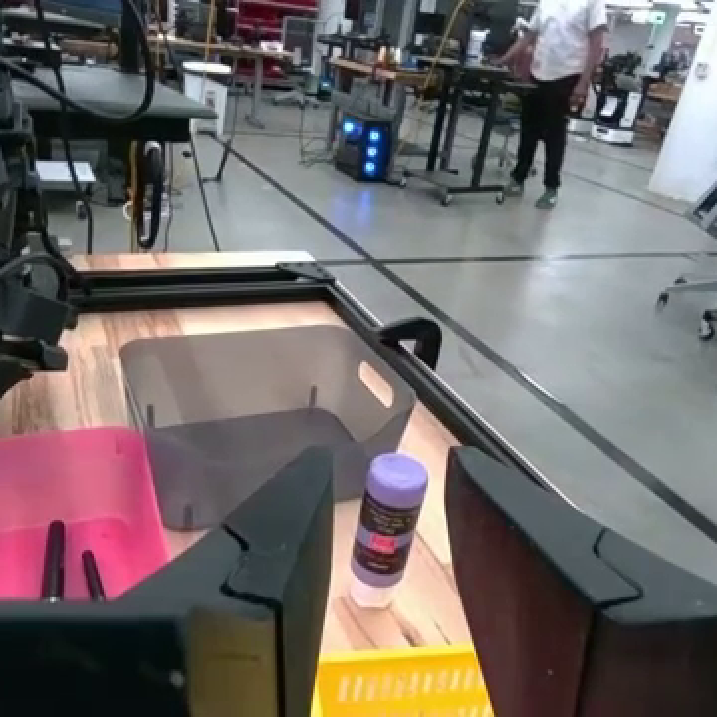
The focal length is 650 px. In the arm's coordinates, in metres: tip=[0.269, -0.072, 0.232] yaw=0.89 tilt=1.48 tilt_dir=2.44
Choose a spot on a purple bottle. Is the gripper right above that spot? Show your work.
Purple bottle: at (399, 477)
Where the gripper would land: below the image
Gap right in the image ≈ 0.046 m
Gap up in the image ≈ 0.203 m
Image right, in the arm's axes = (cos(yaw), sin(yaw)) = (cos(0.89), sin(0.89)) = (0.629, 0.777)
Image up, in the arm's axes = (-sin(yaw), cos(yaw)) = (-0.777, 0.629)
Move = gap right * image right + gap up * image up = 0.046 * (0.629, 0.777) + 0.203 * (-0.777, 0.629) = (-0.129, 0.163) m
Target = tip + move = (0.269, -0.072) + (-0.129, 0.163) = (0.140, 0.091) m
Distance to move = sqrt((-0.129)^2 + 0.163^2) = 0.208 m
Lined up (within 0.02 m)? 0.208 >= 0.02, so no
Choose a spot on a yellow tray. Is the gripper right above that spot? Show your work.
Yellow tray: at (381, 684)
Where the gripper would land: below the image
Gap right in the image ≈ 0.039 m
Gap up in the image ≈ 0.118 m
Image right, in the arm's axes = (cos(yaw), sin(yaw)) = (cos(0.89), sin(0.89)) = (0.629, 0.777)
Image up, in the arm's axes = (-sin(yaw), cos(yaw)) = (-0.777, 0.629)
Move = gap right * image right + gap up * image up = 0.039 * (0.629, 0.777) + 0.118 * (-0.777, 0.629) = (-0.067, 0.105) m
Target = tip + move = (0.269, -0.072) + (-0.067, 0.105) = (0.202, 0.033) m
Distance to move = sqrt((-0.067)^2 + 0.105^2) = 0.125 m
Lined up (within 0.02 m)? 0.125 >= 0.02, so no
